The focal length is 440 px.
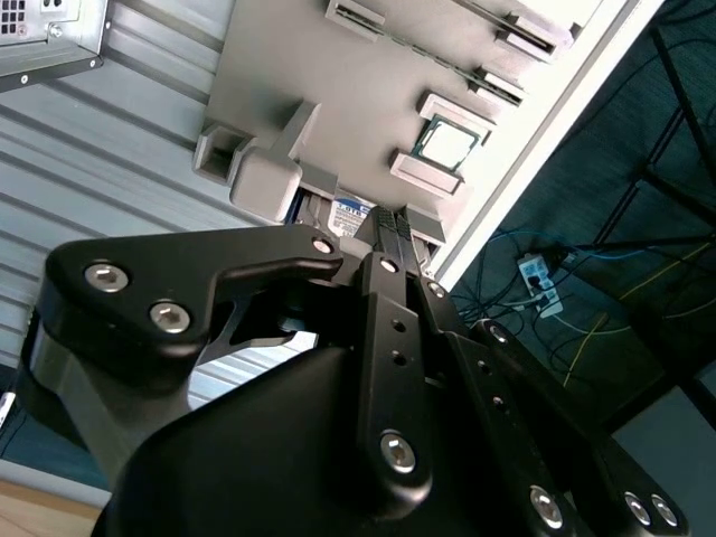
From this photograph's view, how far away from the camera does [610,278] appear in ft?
4.409

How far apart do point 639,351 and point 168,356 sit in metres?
1.784

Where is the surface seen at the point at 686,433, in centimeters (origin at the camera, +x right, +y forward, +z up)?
(109.8, 145.7, -55.8)

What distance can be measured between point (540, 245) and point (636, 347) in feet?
1.854

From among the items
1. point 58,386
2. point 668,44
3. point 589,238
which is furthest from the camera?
point 589,238

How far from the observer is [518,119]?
0.332 meters

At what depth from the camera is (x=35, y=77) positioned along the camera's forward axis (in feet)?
0.838

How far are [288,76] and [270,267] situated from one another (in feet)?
0.860

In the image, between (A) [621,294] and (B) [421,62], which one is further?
(A) [621,294]

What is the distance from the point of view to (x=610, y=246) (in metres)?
1.125

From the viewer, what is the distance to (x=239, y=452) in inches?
2.39

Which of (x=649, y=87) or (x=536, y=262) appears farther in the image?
(x=536, y=262)

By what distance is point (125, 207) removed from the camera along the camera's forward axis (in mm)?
384

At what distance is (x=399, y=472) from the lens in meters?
0.062

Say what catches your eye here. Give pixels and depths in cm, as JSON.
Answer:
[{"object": "raised tray block", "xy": [270, 179], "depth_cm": 21.3}]

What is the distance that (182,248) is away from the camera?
87 mm

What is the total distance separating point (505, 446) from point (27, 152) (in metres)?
0.431

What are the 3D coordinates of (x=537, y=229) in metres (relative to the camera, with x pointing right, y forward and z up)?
(0.529, 1.290, 0.106)
